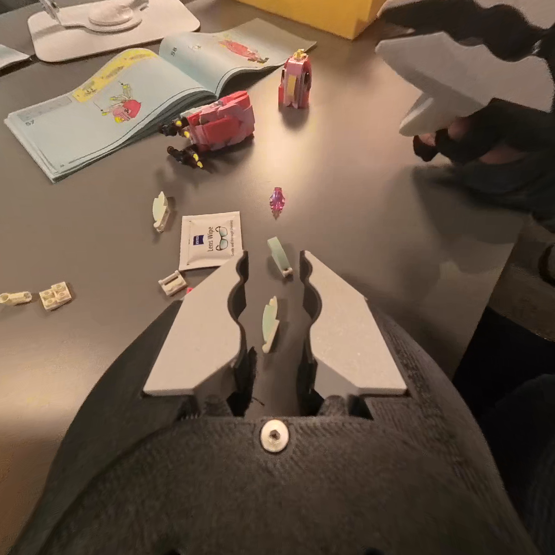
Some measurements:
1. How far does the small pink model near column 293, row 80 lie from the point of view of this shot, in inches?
about 9.8 inches
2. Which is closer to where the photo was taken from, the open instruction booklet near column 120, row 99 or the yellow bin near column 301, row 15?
the open instruction booklet
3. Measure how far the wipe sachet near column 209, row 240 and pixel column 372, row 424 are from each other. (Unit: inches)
about 6.8 inches
